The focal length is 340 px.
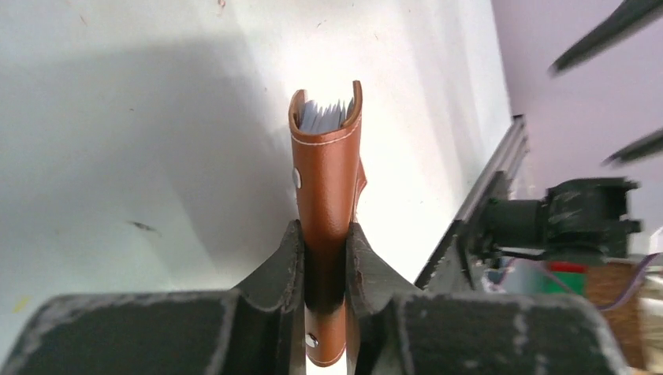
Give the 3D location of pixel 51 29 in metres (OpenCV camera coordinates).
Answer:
(-0.098, -0.055, 0.118)

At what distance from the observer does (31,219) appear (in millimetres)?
112

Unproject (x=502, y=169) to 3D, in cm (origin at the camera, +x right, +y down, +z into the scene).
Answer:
(26.3, -2.7, 51.8)

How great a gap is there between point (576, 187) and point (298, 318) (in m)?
0.415

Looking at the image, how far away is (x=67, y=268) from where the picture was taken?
11.9 centimetres

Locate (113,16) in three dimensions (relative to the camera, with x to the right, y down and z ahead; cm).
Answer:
(-8.6, -6.7, 13.3)

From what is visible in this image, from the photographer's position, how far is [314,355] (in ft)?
0.465

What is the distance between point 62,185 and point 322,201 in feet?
0.307

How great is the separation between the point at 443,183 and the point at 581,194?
6.06 inches

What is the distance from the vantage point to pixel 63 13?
0.397 feet

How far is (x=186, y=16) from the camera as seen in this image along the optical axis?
15.5 cm

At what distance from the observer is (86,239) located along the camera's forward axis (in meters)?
0.123

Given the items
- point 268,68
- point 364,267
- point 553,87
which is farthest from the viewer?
point 553,87

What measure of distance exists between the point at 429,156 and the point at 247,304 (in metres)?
0.324

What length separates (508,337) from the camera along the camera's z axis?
0.030 m

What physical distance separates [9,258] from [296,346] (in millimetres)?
104

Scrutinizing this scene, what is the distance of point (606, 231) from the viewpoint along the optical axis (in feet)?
1.107

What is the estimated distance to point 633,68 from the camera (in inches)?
20.98

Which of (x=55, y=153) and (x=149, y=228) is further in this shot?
(x=149, y=228)

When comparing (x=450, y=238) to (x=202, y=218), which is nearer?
(x=202, y=218)

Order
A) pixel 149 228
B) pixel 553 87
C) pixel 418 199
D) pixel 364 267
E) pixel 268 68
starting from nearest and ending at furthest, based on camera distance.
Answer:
1. pixel 364 267
2. pixel 149 228
3. pixel 268 68
4. pixel 418 199
5. pixel 553 87

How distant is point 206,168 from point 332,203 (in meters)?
0.082
